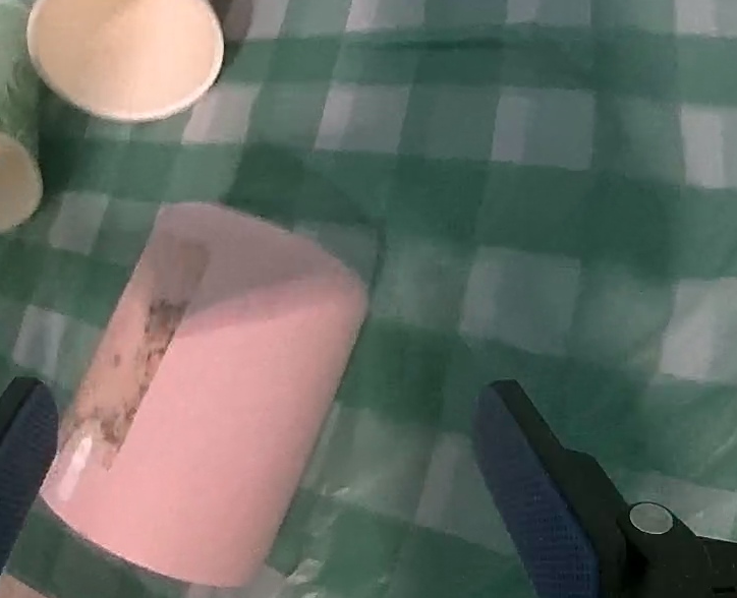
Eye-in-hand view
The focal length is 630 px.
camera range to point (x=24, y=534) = 242 millimetres
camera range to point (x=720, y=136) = 177 millimetres
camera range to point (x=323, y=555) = 192 millimetres
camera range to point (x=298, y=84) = 250 millimetres
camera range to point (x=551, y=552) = 86 millimetres
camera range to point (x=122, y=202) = 271 millimetres
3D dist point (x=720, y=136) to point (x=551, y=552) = 154 millimetres
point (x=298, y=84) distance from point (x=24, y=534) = 236 millimetres
